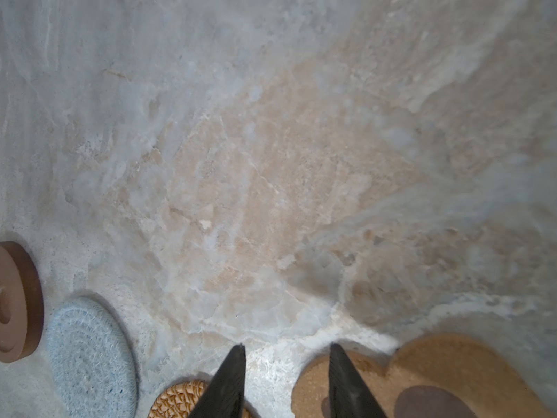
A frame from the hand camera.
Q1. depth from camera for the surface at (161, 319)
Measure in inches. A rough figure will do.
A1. roughly 6 inches

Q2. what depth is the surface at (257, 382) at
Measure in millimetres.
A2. roughly 132 millimetres

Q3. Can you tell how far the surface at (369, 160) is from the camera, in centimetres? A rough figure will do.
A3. roughly 11 centimetres

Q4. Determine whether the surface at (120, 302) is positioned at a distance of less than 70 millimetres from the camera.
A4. no

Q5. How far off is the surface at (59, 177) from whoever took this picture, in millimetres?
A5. roughly 210 millimetres

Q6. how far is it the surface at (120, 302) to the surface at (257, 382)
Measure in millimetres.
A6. roughly 124 millimetres

